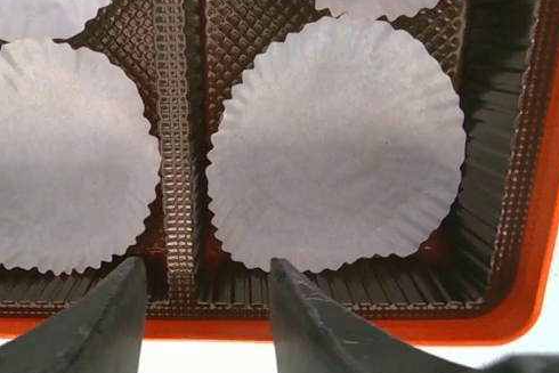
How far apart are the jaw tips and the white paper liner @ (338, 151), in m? Around 0.066 metres.
